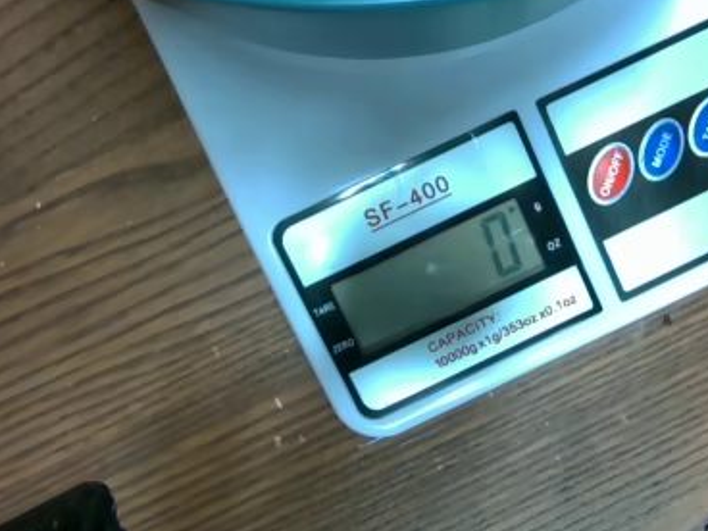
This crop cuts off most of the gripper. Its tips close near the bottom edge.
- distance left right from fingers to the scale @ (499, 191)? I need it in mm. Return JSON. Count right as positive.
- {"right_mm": 19}
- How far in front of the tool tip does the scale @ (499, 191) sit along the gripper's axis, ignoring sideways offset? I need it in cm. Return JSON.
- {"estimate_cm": 8.3}
